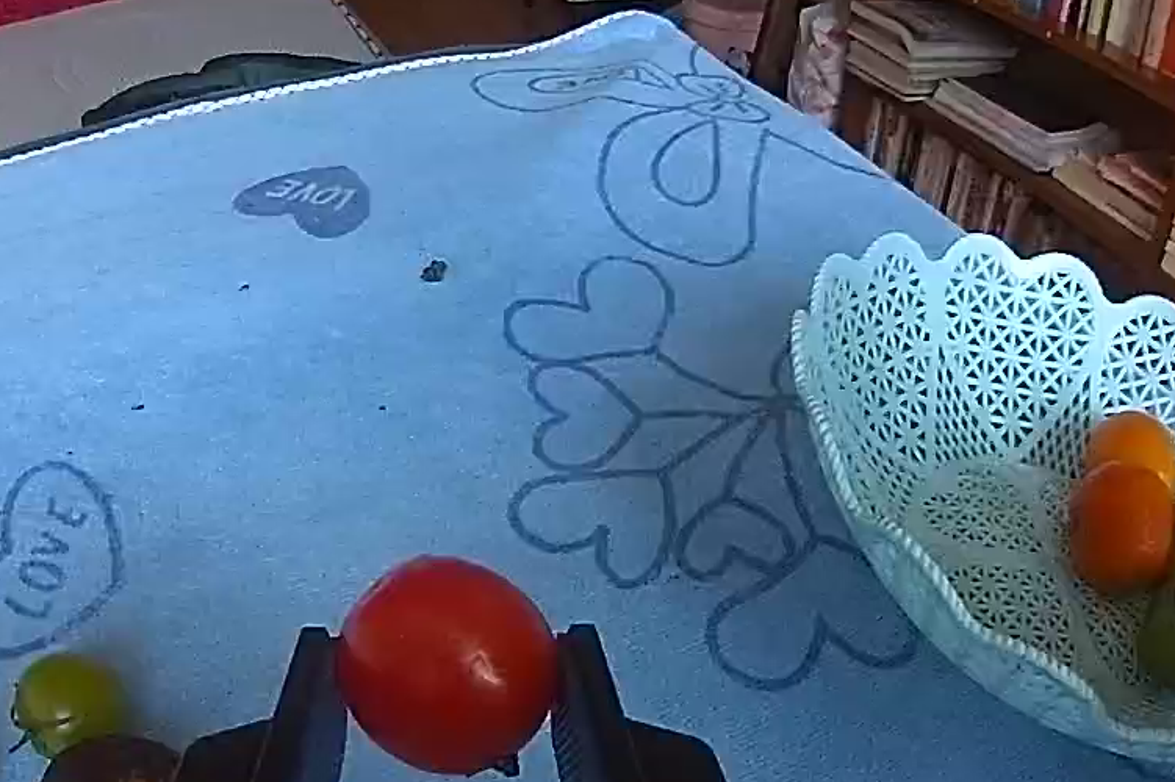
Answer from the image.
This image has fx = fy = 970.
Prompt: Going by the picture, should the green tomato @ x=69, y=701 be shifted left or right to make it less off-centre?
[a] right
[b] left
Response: [a] right

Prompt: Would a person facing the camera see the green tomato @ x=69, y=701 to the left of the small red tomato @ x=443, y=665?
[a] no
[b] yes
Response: [a] no

